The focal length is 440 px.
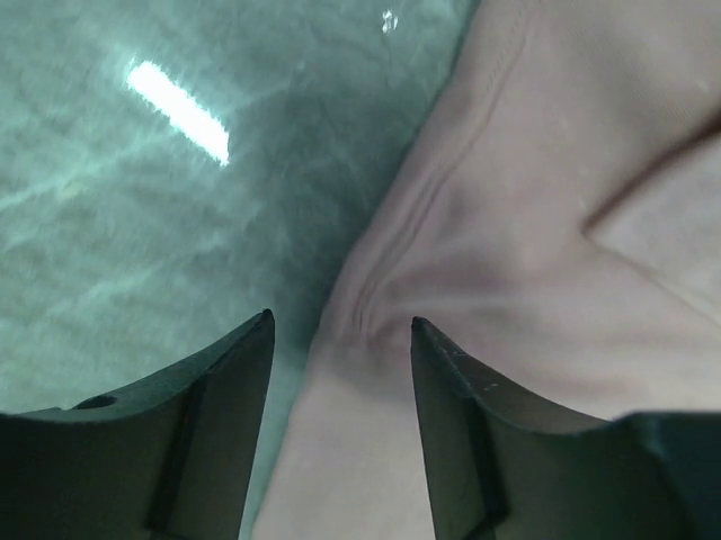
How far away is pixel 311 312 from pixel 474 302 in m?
0.061

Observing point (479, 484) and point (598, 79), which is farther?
point (598, 79)

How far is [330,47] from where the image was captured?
0.120 metres

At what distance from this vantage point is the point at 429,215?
0.479 feet

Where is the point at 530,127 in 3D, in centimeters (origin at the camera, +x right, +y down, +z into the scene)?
(5.2, -4.4, 13.4)

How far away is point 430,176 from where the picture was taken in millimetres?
139

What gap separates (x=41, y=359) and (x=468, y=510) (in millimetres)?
166

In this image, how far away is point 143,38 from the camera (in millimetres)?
115

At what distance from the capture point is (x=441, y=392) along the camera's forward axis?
0.318ft

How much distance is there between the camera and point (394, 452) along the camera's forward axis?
0.202 metres

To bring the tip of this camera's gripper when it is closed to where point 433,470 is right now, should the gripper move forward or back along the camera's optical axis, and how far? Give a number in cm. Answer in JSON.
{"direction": "back", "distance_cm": 4.5}

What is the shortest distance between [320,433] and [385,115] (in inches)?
5.33

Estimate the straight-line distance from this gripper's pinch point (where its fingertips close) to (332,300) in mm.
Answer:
13

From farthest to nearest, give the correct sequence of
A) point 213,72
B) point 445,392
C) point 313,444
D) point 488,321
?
1. point 313,444
2. point 488,321
3. point 213,72
4. point 445,392

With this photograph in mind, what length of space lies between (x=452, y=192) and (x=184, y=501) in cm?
11.1

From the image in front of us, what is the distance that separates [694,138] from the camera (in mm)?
139

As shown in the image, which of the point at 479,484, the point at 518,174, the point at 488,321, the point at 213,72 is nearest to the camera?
the point at 479,484

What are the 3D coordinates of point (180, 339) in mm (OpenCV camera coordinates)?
(-66, 25, 163)

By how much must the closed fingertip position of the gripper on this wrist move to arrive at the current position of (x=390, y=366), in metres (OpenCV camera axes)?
(0.018, 0.020, 0.027)

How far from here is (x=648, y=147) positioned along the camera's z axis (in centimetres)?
13.9

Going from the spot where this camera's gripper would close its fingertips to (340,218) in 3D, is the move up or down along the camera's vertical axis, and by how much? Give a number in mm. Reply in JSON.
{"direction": "up", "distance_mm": 35}

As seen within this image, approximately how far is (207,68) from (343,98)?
3.8 cm

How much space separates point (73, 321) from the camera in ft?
0.514

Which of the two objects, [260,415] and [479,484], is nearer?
[479,484]

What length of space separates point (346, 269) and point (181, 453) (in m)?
0.089

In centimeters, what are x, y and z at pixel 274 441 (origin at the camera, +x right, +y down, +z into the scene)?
(-3.7, 7.4, 19.3)

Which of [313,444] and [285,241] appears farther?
[313,444]
